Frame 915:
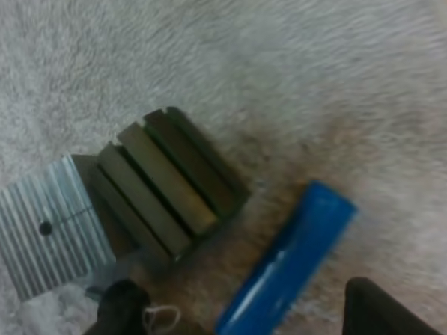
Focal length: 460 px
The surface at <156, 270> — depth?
Roughly 17.6 centimetres.
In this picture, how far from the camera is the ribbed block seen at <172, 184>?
Roughly 14.1 centimetres.
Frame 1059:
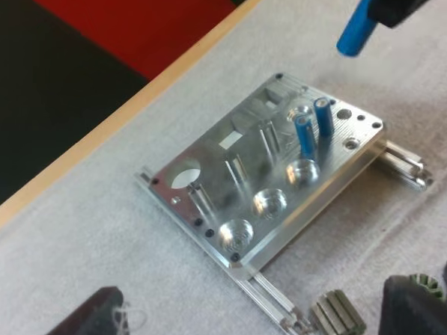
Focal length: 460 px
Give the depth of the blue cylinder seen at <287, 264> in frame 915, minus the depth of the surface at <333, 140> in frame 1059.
-37.6 centimetres.
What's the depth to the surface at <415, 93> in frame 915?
Roughly 15.8 centimetres.
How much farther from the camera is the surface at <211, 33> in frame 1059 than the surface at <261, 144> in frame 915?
67.2 centimetres.
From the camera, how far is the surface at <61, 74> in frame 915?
Roughly 19.0 centimetres.
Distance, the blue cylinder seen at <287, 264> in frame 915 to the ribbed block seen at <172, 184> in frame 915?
Roughly 4.8 centimetres.
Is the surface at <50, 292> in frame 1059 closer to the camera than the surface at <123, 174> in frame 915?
No.
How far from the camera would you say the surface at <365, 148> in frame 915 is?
Roughly 16.1 centimetres.
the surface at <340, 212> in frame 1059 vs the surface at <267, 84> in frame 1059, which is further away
The surface at <267, 84> in frame 1059.
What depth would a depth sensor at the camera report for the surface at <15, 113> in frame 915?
Roughly 19.4 centimetres.
